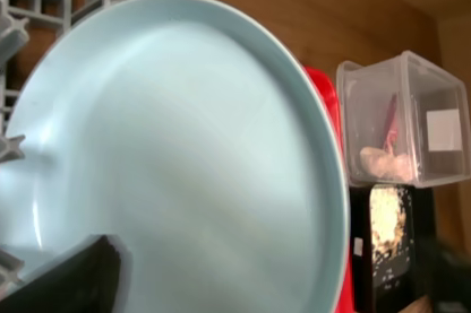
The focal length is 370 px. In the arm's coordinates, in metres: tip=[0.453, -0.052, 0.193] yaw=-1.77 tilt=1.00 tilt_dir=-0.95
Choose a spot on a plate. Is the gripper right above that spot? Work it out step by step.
Plate: pixel (181, 162)
Spot straight below the gripper: (61, 224)
Offset right in the image ~ 0.027 m
Offset up in the image ~ 0.032 m
Image right, in the arm's axes = (cos(yaw), sin(yaw)) = (cos(-1.77), sin(-1.77)) = (-0.198, -0.980)
Image up, in the arm's axes = (-sin(yaw), cos(yaw)) = (0.980, -0.198)
Move = offset right * image right + offset up * image up = 0.027 * (-0.198, -0.980) + 0.032 * (0.980, -0.198) = (0.026, -0.033) m
Goal = tip + move = (0.453, -0.052) + (0.026, -0.033) = (0.479, -0.085) m
Distance to move = sqrt(0.026**2 + (-0.033)**2) = 0.042 m
Lined up (within 0.02 m)? 0.042 >= 0.02, so no
